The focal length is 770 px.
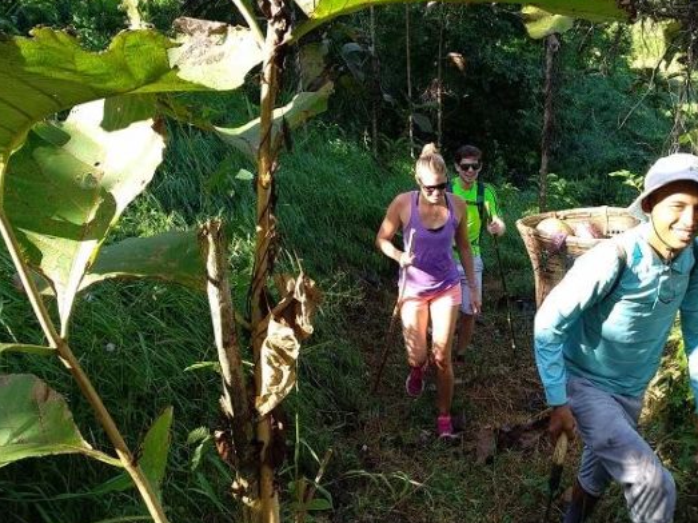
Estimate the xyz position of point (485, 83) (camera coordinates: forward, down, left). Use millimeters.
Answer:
(9827, -2283, -1747)

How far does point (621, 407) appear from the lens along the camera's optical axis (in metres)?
2.66

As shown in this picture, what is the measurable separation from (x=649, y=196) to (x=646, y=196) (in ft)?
0.07

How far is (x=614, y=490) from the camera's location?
3416mm

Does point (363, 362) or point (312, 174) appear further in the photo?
point (312, 174)

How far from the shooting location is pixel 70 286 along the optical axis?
1049mm

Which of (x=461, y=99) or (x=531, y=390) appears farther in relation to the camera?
(x=461, y=99)

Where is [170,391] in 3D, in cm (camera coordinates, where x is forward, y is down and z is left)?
(304, 51, 69)

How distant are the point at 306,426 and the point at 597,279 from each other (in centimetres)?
170

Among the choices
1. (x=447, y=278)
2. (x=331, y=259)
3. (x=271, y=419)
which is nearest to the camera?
(x=271, y=419)

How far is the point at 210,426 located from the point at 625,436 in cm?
160

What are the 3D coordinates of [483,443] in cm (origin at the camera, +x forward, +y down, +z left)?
(389, 92, -68)

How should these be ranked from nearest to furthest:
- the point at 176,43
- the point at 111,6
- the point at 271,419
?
the point at 176,43 < the point at 271,419 < the point at 111,6

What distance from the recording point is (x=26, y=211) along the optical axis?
104 centimetres

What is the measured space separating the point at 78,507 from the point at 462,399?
2.69 meters

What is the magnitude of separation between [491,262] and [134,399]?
187 inches

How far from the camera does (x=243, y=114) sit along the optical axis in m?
6.28

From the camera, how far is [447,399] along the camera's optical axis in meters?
4.09

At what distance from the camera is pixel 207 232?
0.97m

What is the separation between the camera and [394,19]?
9.29 meters

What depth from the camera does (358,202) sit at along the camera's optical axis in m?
6.17

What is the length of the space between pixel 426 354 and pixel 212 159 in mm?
2034

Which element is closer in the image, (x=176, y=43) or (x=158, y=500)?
(x=176, y=43)
